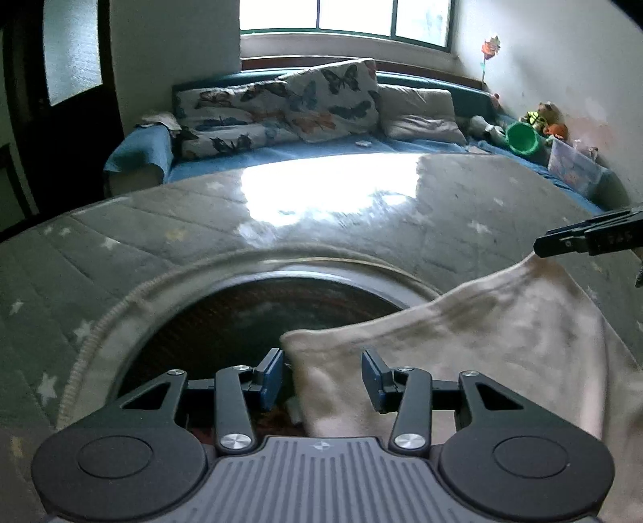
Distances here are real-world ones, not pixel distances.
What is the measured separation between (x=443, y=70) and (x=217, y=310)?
3.085 m

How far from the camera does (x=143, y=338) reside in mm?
184

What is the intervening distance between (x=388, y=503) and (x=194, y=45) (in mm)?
1941

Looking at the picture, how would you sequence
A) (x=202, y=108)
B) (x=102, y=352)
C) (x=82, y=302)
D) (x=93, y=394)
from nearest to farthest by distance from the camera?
(x=93, y=394)
(x=102, y=352)
(x=82, y=302)
(x=202, y=108)

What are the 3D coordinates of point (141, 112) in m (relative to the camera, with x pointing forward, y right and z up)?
(1.308, -1.077, 1.009)

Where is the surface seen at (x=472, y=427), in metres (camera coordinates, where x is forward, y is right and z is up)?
(0.061, 0.037, -0.036)

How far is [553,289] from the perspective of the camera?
225 mm

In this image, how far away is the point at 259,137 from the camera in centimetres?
131.2

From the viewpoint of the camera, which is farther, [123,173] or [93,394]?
[123,173]

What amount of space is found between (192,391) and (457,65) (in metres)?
3.209

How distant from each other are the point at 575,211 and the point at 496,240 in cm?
29.3

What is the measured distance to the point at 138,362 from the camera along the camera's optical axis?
17.0cm

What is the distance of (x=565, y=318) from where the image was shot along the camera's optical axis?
7.90 inches

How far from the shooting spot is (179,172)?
111.6cm

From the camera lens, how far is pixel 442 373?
0.173 m

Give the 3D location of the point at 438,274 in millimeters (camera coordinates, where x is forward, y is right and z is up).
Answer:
(240, 96, 7)

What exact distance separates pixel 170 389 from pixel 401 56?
9.478 feet

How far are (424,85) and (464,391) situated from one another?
2191mm

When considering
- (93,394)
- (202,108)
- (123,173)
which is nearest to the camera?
(93,394)

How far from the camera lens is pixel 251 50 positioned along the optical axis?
1696mm

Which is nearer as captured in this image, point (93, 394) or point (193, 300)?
point (93, 394)

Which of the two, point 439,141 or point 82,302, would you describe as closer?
point 82,302

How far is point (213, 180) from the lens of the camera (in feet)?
1.164
